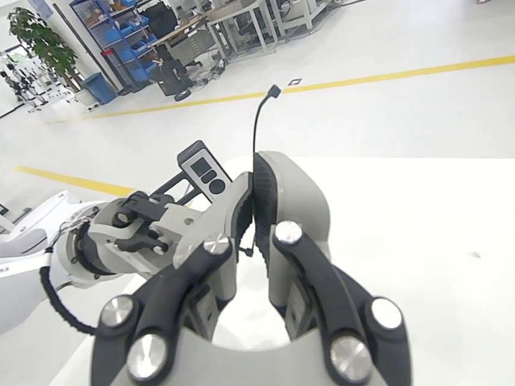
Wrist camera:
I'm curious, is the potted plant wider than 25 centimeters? yes
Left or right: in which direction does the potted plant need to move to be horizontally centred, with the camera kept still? right
